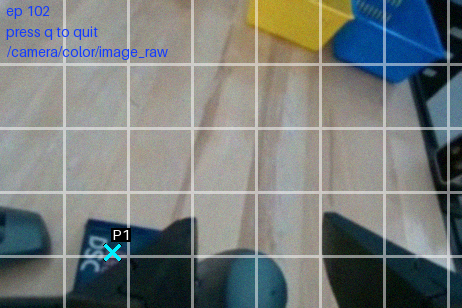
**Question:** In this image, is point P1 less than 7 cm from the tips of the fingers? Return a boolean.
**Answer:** false

